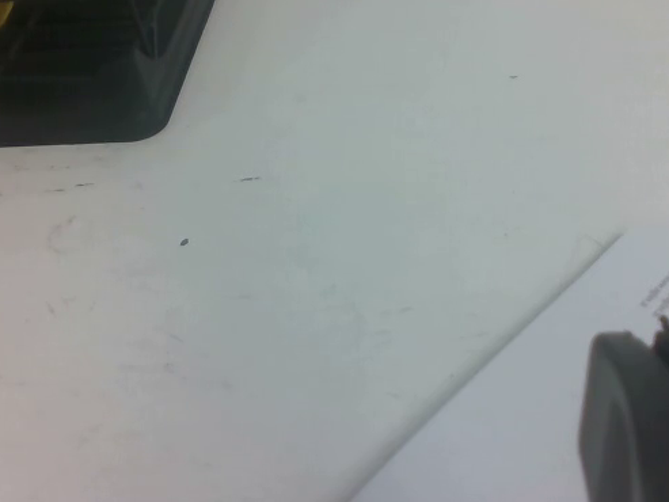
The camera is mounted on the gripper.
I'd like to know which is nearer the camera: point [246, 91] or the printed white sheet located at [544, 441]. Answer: Looks like the printed white sheet located at [544, 441].
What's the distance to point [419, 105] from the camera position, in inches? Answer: 15.2 in, roughly.
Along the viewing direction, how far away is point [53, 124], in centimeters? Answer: Maybe 38.6 cm.
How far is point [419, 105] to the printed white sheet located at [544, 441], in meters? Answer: roughly 0.195 m
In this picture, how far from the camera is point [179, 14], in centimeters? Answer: I'd estimate 43.1 cm.
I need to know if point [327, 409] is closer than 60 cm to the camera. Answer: Yes.
